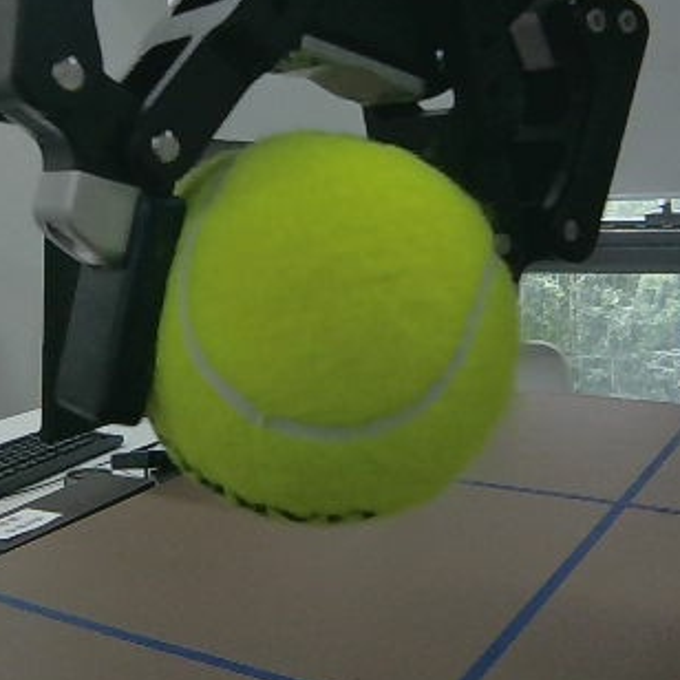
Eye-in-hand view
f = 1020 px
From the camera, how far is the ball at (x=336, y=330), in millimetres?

211

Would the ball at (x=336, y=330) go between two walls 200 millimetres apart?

Yes.

